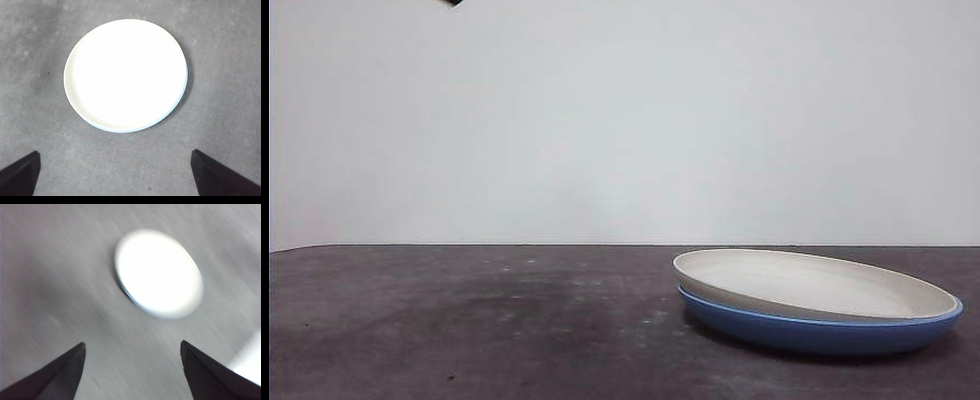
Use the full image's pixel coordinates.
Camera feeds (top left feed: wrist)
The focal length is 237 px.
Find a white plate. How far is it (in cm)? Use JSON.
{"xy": [125, 76], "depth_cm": 41.9}
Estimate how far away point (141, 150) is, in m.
0.361
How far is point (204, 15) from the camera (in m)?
0.441
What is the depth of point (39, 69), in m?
0.471
